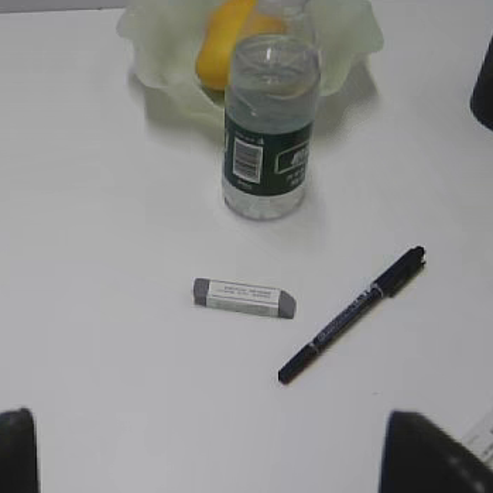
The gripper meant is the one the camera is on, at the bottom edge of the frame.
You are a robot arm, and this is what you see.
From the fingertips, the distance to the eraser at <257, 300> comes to 317 millimetres.
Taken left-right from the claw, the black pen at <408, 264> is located 136 millimetres right.
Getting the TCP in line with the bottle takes 43 millimetres right and 37 millimetres up.
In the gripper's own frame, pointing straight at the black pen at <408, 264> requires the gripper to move down.
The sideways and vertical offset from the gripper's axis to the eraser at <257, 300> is 37 millimetres right and 95 millimetres down.
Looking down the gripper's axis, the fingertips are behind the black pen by 325 millimetres.
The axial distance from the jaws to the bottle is 325 millimetres.
